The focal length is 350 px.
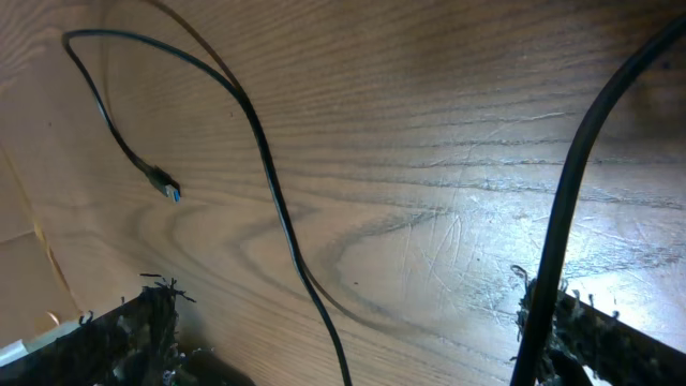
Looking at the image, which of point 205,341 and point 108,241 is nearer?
point 205,341

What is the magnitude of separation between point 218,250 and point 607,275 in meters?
0.268

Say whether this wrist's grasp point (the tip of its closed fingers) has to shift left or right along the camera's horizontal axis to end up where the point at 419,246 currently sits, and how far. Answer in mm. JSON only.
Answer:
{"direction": "right", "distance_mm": 41}

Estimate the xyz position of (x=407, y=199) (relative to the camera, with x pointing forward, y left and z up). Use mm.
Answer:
(171, -33, -4)

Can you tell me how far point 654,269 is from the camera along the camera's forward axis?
0.121 m

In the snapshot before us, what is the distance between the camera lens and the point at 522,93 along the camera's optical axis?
0.415 ft

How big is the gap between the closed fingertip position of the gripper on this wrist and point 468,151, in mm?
90

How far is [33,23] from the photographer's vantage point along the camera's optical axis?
1.227 feet

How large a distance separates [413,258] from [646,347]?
0.116m

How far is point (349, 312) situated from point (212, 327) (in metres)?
0.210

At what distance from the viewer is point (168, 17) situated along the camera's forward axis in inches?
9.18

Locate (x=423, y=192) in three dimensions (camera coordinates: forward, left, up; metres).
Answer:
(0.164, -0.040, -0.001)

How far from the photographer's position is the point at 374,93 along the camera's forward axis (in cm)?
16.2

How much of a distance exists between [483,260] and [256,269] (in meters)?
0.178

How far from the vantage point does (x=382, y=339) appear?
8.48 inches

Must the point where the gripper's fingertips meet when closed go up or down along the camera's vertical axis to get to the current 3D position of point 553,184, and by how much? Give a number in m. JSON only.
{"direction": "up", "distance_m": 0.037}

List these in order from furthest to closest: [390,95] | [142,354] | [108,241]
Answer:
1. [108,241]
2. [390,95]
3. [142,354]

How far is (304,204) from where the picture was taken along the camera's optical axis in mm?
215

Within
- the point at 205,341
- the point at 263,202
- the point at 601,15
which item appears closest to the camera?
the point at 601,15

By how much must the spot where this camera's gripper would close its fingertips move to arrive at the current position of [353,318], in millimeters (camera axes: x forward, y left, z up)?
(131, -9, -48)

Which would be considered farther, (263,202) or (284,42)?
(263,202)

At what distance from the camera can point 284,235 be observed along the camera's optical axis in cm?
23.8

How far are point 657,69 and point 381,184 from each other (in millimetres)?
110

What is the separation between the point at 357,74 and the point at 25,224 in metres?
0.868

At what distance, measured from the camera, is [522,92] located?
0.126 m

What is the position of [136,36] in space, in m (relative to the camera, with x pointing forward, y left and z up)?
(0.264, 0.156, 0.118)
